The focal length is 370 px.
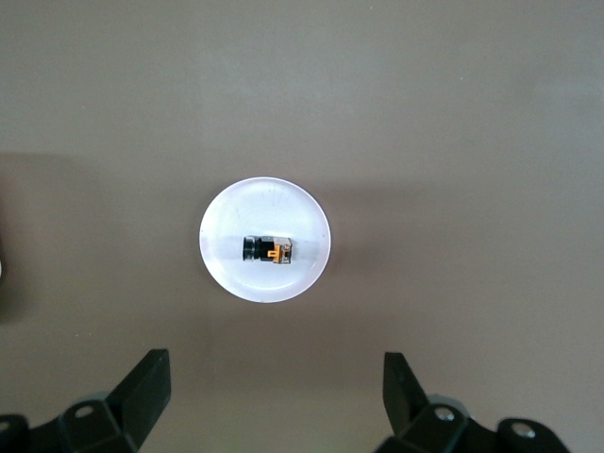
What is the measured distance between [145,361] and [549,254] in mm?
594

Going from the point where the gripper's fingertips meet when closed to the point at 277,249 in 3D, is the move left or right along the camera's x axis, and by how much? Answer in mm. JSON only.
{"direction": "left", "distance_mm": 25}

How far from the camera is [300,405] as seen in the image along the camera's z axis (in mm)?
605

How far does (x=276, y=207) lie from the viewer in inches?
20.53

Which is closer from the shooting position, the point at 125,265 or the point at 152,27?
the point at 152,27

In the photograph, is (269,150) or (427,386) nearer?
(269,150)

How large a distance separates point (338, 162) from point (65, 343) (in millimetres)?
510

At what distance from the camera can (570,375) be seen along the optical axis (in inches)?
23.53

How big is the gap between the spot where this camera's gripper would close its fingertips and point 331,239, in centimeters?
37.8

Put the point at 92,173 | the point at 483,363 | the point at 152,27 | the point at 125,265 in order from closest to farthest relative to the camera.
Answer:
the point at 152,27
the point at 92,173
the point at 125,265
the point at 483,363

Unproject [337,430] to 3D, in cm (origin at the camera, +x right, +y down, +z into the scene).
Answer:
(5.7, 34.6, 61.9)

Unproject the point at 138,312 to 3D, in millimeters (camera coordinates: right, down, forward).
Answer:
(-256, 131, 561)

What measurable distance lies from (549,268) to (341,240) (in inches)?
12.74

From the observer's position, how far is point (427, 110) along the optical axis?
0.493 metres

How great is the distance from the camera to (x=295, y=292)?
539 mm

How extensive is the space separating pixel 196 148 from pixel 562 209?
0.534 m

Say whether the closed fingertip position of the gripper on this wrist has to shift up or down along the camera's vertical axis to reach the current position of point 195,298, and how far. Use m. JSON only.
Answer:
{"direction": "down", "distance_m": 0.048}

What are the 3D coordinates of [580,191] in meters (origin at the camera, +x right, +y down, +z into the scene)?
(0.400, -0.053, 0.523)

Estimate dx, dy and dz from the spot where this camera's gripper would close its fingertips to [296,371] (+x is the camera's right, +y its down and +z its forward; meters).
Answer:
(-0.001, 0.172, 0.426)

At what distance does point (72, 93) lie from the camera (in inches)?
18.92

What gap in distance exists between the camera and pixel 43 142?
496 mm

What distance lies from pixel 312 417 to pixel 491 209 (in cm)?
43.9

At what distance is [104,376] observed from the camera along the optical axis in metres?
0.589

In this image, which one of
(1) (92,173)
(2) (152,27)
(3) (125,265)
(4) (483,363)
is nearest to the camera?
(2) (152,27)

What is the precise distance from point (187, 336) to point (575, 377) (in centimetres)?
63.7

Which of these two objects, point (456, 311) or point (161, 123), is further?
point (456, 311)

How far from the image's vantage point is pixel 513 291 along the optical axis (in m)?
0.560
